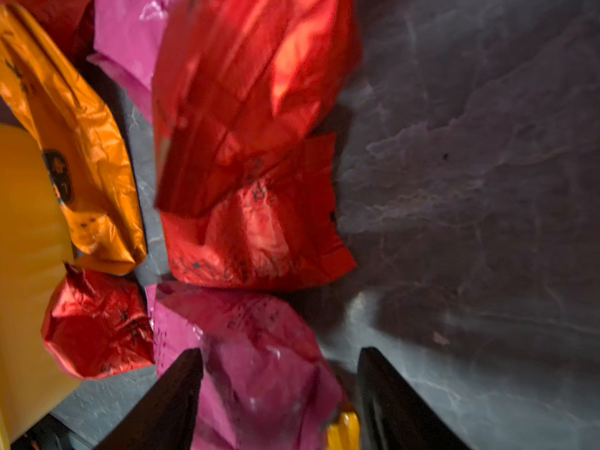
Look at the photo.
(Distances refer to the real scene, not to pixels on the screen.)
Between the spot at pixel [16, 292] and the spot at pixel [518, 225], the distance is 26.5 cm.
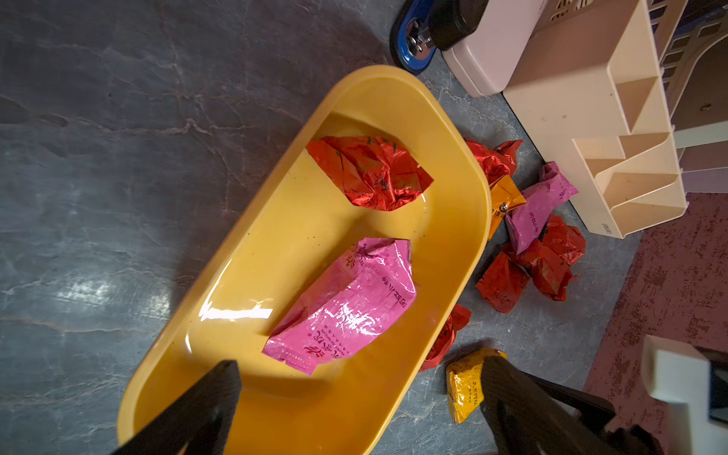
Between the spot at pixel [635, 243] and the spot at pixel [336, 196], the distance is 72.0 cm.
